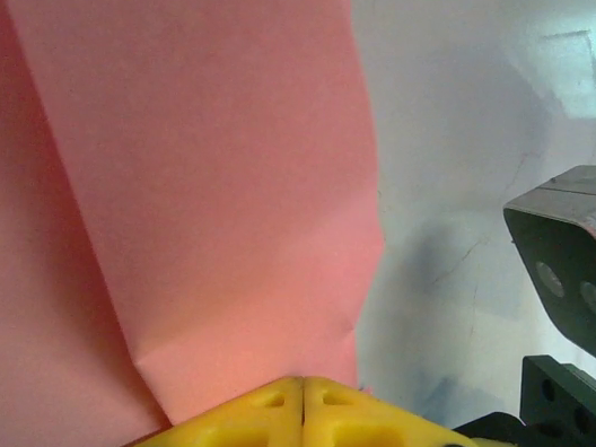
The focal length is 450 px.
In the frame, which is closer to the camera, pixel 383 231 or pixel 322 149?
pixel 322 149

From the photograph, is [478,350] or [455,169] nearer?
[455,169]

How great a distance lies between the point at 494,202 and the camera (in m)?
0.167

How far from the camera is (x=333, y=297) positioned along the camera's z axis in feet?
0.325

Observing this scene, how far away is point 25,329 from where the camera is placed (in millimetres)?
55

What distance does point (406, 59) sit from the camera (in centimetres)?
11.1

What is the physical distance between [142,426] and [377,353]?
0.068 meters

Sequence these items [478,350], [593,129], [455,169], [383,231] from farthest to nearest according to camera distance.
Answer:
[593,129], [478,350], [455,169], [383,231]

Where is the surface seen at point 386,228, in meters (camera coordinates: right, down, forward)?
(0.023, 0.001, 0.114)

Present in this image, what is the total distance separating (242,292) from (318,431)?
0.026 meters

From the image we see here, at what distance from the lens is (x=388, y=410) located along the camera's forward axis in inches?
2.91

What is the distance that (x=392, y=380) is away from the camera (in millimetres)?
128

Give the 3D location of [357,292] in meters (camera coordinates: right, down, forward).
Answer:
(0.014, 0.017, 0.107)

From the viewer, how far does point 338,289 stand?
100 mm

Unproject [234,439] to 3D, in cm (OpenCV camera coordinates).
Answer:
(-1.0, 3.5, 7.1)

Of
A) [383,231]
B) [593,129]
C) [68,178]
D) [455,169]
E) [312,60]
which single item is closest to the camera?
[68,178]

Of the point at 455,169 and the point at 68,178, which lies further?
the point at 455,169

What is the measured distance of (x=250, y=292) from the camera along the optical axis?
0.080 metres

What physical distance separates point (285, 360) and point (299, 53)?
0.198 ft

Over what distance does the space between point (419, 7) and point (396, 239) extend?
0.193ft

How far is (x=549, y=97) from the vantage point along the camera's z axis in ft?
0.654

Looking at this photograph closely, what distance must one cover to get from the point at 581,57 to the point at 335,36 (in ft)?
0.670

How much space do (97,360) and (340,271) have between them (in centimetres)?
5.4
